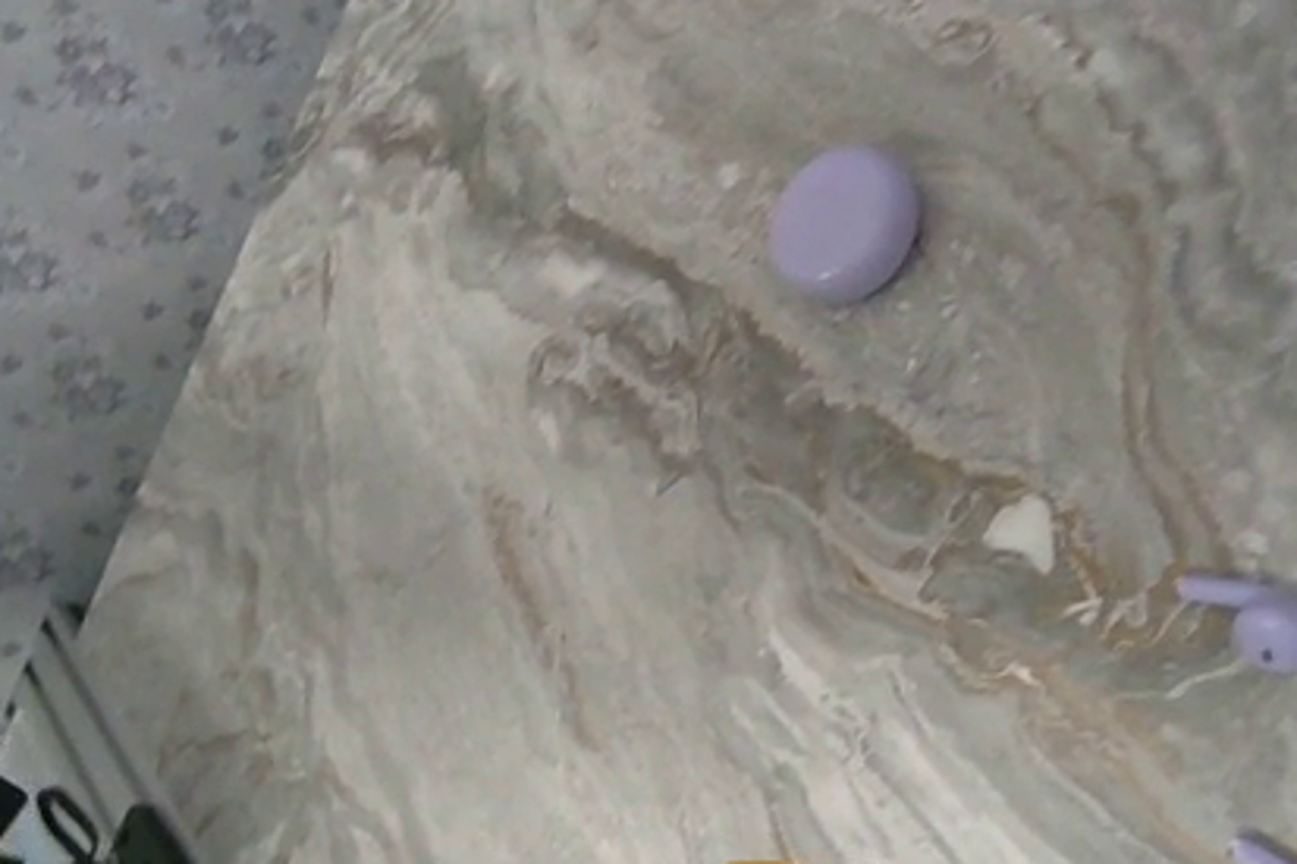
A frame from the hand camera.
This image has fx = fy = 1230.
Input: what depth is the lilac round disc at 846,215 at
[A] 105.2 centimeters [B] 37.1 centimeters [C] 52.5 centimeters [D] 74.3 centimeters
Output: B
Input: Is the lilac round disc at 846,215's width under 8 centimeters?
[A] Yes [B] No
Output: A
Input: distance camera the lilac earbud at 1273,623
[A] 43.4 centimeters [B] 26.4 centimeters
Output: B
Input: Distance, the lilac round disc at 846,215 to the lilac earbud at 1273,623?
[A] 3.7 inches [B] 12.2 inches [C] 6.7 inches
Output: C
